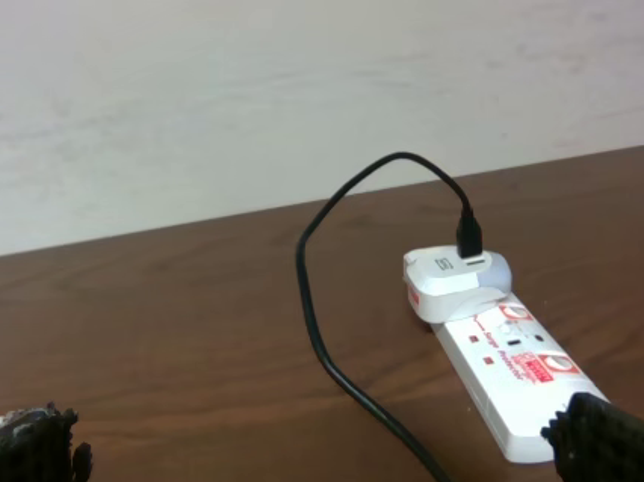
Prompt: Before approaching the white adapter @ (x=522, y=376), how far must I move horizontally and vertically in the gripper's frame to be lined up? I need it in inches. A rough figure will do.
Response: 5 in to the right, 4 in down

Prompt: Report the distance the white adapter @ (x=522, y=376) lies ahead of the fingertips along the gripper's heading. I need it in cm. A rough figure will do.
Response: 17 cm

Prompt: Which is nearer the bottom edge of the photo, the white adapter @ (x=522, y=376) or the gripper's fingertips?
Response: the gripper's fingertips

